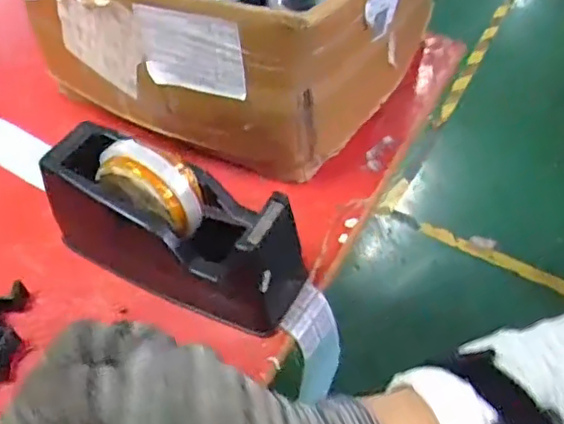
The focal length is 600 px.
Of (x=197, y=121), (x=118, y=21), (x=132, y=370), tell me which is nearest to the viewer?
(x=132, y=370)

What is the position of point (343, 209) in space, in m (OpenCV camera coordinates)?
(0.053, -0.002, 0.517)

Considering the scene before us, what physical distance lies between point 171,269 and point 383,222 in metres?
1.09

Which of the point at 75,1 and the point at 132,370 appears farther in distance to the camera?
the point at 75,1

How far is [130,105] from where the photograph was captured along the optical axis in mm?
538

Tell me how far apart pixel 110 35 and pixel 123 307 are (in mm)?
219

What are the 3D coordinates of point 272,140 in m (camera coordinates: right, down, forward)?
(-0.008, -0.060, 0.501)

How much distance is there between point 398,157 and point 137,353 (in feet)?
1.28

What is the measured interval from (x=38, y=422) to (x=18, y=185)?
1.353 feet

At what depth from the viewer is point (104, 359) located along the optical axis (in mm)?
215

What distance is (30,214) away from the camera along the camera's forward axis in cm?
53.2

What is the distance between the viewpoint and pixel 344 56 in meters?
0.47

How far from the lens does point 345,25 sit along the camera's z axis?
0.44 m

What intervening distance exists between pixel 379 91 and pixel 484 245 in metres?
1.00

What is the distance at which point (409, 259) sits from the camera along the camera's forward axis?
56.36 inches

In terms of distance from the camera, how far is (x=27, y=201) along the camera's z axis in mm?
541

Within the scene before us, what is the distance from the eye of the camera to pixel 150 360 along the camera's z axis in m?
0.21

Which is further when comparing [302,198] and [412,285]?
[412,285]

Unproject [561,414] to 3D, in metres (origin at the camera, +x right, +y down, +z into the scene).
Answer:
(0.115, 0.084, 0.246)

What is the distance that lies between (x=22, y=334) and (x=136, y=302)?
87mm

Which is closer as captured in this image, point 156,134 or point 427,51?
point 156,134

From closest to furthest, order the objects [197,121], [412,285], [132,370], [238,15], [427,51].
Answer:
[132,370] < [238,15] < [197,121] < [427,51] < [412,285]

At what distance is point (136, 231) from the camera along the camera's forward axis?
0.43m
